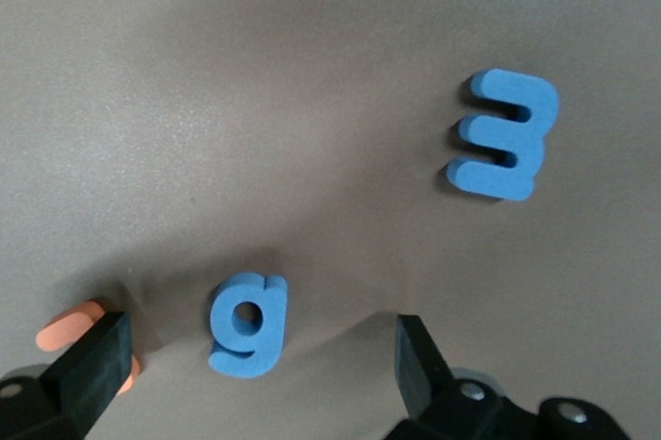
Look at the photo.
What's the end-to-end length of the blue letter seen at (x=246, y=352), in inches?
around 1.4 inches

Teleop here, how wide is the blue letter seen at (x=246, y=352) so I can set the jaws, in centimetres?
Looks like 2.3 centimetres.

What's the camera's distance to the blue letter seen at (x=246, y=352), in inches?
It's 5.8 inches away.

